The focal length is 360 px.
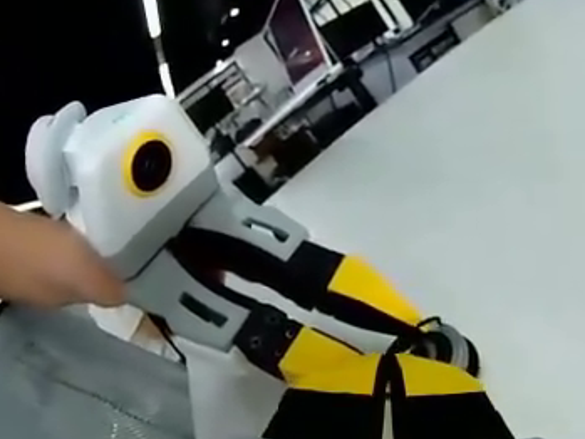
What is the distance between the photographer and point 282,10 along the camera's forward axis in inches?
30.23

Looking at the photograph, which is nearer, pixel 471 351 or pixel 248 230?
pixel 471 351

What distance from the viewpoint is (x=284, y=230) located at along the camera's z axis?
176 millimetres

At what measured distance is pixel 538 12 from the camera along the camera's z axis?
1.734 ft

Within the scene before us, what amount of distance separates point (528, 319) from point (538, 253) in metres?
0.042

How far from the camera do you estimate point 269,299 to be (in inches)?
12.93

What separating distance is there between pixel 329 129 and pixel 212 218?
251.0 cm

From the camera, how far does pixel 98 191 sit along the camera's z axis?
0.135 meters

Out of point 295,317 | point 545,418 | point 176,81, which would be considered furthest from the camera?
point 176,81

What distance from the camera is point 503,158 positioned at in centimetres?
23.9

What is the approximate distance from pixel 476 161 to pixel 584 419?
0.233m

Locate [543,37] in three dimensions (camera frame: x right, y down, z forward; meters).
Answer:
(0.379, -0.284, 0.392)

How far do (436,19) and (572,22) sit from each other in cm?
179.6

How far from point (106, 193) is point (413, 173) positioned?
28.0 cm

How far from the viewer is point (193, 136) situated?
0.165 m

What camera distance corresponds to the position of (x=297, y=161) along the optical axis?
11.854ft

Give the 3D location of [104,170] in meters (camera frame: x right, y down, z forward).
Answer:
(-0.081, -0.018, 0.134)

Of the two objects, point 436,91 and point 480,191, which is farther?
point 436,91

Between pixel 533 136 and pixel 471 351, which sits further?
pixel 533 136

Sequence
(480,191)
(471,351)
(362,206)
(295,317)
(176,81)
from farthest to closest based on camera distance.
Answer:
(176,81)
(362,206)
(295,317)
(480,191)
(471,351)

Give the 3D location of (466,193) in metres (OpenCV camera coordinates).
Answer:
(0.130, -0.018, 0.241)

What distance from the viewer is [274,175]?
152.50 inches

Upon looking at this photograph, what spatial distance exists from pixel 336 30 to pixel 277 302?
250.0cm
